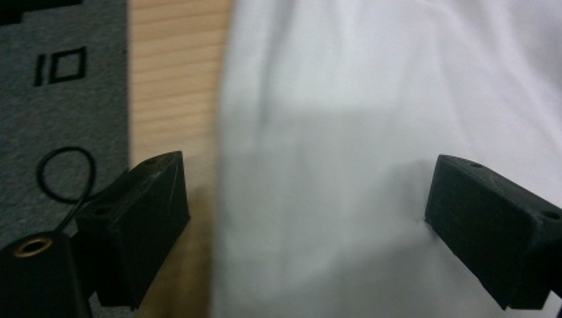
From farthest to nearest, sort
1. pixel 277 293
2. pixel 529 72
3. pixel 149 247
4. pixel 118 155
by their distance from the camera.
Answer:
1. pixel 118 155
2. pixel 529 72
3. pixel 277 293
4. pixel 149 247

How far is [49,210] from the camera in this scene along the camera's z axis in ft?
2.449

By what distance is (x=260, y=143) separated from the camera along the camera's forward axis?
4.48 inches

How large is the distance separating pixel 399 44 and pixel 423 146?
2.02 inches

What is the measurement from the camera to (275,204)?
0.347 ft

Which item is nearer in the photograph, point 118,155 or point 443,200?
point 443,200

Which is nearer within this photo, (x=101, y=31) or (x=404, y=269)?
(x=404, y=269)

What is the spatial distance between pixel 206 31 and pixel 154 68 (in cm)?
3.1

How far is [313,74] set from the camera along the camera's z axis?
126mm

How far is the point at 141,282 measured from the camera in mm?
68

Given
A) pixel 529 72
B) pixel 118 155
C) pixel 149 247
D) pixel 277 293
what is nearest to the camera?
pixel 149 247

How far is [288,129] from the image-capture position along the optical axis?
0.116 metres

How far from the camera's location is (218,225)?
0.104m

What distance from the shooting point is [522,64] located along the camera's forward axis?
12.8 centimetres

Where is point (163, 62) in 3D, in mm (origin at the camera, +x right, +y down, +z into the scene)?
(-54, -44, 131)

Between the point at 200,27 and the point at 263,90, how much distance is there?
5.0 cm

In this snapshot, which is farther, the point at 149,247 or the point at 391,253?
the point at 391,253

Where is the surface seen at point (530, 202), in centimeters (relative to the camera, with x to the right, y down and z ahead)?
(5.6, 1.0, 6.4)

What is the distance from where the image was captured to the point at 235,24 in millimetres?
137

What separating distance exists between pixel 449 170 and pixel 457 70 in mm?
69

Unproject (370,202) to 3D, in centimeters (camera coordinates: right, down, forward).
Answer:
(3.3, 1.6, 10.7)

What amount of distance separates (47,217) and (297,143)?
2.917 ft

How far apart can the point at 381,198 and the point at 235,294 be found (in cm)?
6.2
